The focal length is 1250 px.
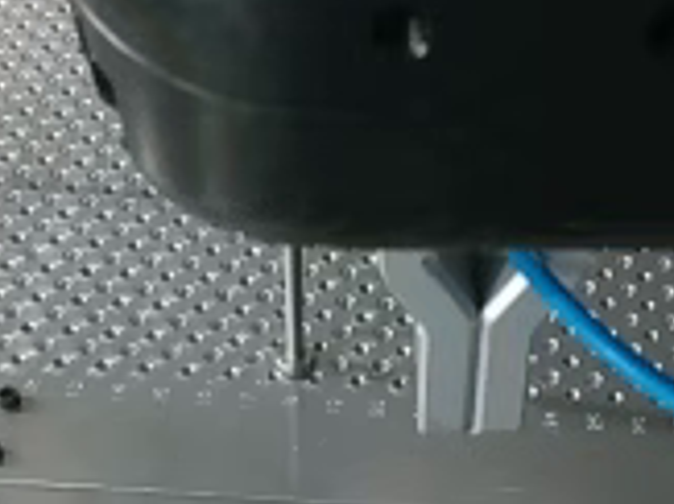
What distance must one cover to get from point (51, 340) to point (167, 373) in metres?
0.061

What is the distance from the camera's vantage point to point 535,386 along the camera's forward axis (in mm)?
583

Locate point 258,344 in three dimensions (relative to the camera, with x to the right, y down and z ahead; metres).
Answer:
(-0.038, 0.045, 0.599)

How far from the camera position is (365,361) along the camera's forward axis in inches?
23.33

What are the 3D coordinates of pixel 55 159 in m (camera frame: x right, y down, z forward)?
(-0.153, -0.050, 0.694)

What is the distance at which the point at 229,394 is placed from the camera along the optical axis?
578mm

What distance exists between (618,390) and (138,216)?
26.3cm

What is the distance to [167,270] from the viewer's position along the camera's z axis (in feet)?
2.083

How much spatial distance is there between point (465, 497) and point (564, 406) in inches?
2.78

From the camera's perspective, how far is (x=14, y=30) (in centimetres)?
77.7

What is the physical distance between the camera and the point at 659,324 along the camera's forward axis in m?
0.609

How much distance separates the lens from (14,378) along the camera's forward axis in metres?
0.584

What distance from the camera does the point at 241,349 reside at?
1.961ft

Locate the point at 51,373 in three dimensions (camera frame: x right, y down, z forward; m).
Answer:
(-0.133, 0.057, 0.586)

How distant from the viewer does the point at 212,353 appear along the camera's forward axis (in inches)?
23.50
